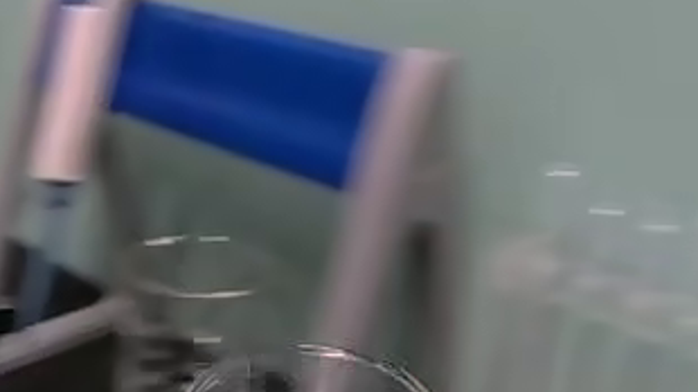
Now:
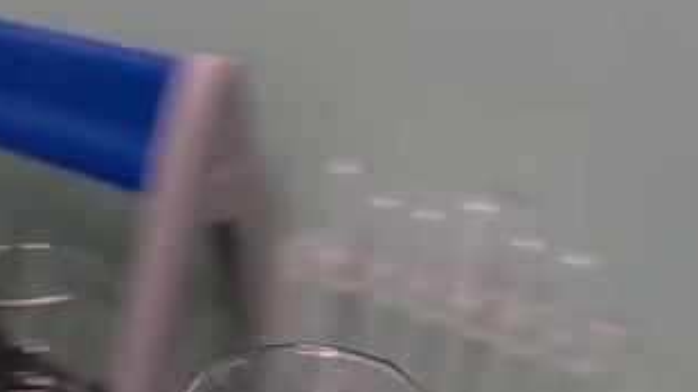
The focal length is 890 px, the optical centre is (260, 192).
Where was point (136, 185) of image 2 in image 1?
[338, 182]
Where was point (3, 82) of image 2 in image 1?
[198, 72]
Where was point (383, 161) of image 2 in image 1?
[596, 166]
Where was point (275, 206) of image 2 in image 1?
[468, 208]
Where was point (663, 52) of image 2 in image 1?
out of view
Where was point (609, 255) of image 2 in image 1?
out of view
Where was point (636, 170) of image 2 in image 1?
out of view
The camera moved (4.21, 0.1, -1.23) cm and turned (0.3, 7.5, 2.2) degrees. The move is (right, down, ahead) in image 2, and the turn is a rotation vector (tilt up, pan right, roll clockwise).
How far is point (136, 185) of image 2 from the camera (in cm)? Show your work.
Same point in image 1: (338, 182)
Lens distortion: small
Corrected for the turn = (338, 182) rotated by (-0.3, -7.5, -2.2) degrees = (221, 186)
Shift in x = 221 - 136 = 85 px
Pixels from centre = 221 - 260 = -39 px
Depth = (focal length * move right - pixels from centre * move ahead) / shift = (890 * 4.21 - (-39) * (-1.23)) / 85 = (3746.9 - 47.97) / 85 = 3698.93 / 85 = 43.5 cm
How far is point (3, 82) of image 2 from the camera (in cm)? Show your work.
Same point in image 1: (198, 72)
Lens distortion: small
Corrected for the turn = (198, 72) rotated by (-0.3, -7.5, -2.2) degrees = (75, 79)
Shift in x = 75 - 3 = 72 px
Pixels from centre = 75 - 260 = -185 px
Depth = (focal length * move right - pixels from centre * move ahead) / shift = (890 * 4.21 - (-185) * (-1.23)) / 72 = (3746.9 - 227.55) / 72 = 3519.35 / 72 = 48.9 cm
